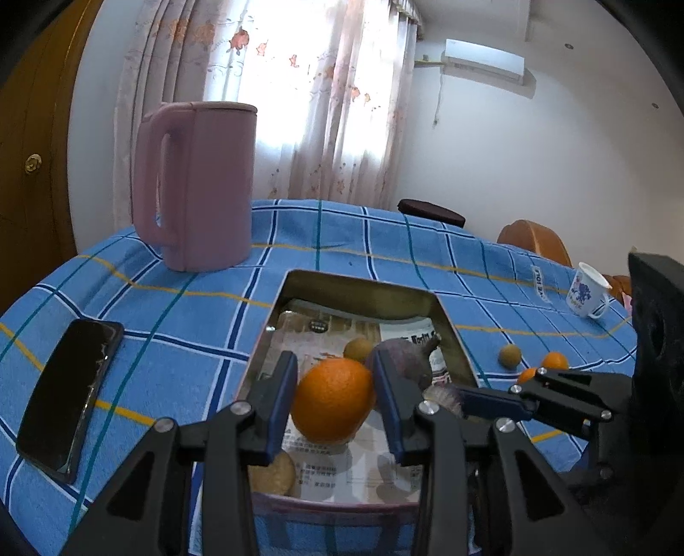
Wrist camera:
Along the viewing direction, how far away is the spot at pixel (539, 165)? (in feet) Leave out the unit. 5.5
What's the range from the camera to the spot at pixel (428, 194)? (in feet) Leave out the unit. 7.7
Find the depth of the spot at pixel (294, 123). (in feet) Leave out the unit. 3.6
